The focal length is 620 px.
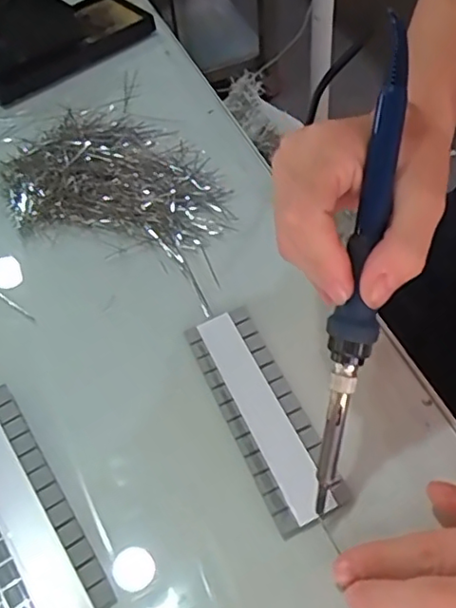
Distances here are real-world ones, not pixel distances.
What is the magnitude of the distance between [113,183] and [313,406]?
220mm

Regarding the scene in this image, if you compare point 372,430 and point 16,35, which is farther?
point 16,35

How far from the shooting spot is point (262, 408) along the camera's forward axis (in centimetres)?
33.1

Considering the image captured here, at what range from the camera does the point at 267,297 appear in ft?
1.229

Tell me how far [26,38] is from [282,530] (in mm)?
455

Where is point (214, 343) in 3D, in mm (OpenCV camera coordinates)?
(-8, 22, 358)

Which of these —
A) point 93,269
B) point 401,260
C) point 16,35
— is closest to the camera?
point 401,260

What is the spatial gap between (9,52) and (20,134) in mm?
110

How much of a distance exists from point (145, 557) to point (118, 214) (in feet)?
0.728

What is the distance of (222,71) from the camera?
1952mm

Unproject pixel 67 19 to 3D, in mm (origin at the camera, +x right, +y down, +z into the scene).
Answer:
(-146, -260, 557)

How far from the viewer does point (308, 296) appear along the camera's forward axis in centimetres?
36.9

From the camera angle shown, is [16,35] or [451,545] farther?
[16,35]

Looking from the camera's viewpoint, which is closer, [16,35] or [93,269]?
[93,269]

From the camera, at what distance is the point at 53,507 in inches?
12.20

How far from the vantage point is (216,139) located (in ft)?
1.534

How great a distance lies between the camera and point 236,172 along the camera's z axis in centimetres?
44.4

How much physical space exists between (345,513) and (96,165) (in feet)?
0.969

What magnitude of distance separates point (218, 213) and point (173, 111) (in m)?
0.125

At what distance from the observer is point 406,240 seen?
0.846ft

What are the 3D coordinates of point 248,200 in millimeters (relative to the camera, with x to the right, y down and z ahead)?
(14, -72, 428)

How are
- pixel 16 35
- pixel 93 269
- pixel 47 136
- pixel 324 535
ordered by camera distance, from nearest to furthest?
pixel 324 535, pixel 93 269, pixel 47 136, pixel 16 35

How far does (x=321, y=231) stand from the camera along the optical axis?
0.251 metres
